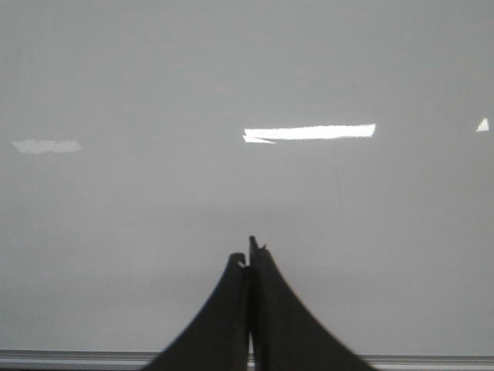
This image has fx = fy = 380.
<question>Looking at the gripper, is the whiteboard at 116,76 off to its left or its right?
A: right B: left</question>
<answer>B</answer>
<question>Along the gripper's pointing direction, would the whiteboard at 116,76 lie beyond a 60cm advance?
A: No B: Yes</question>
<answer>A</answer>
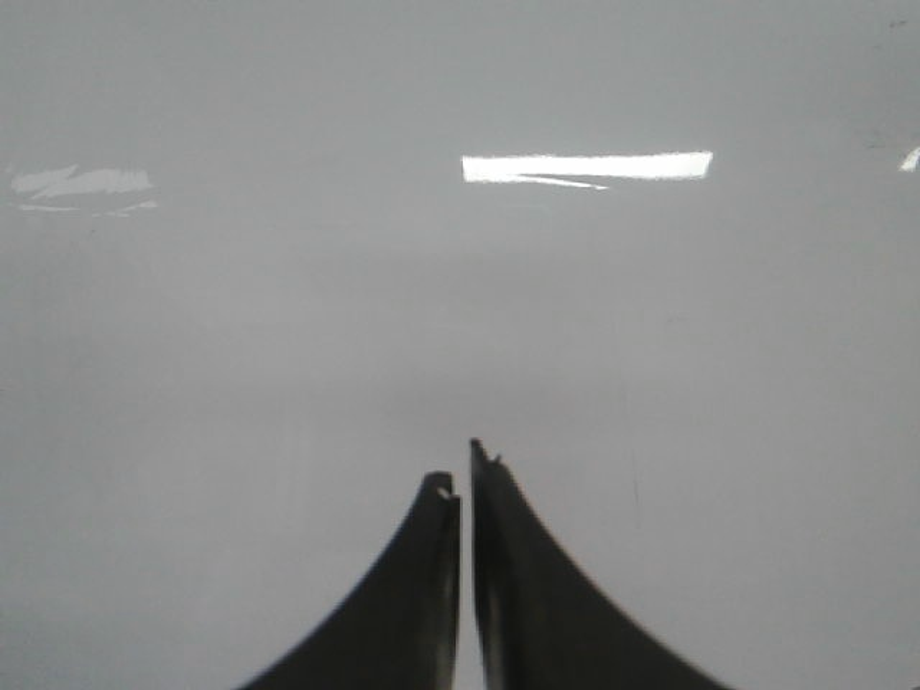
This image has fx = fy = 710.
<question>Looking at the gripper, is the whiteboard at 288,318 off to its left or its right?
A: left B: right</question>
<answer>A</answer>
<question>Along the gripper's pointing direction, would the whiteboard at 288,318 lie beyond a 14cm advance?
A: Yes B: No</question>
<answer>A</answer>
